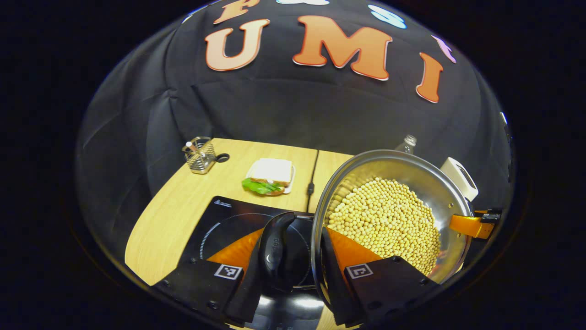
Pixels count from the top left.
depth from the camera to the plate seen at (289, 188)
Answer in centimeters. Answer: 29.0 cm
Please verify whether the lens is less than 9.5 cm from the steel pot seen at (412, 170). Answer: no
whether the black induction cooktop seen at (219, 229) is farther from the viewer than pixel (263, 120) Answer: no
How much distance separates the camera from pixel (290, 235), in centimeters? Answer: 19.4 cm
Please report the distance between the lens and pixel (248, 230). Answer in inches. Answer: 7.6 in
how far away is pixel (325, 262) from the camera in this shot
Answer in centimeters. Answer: 7.9 cm
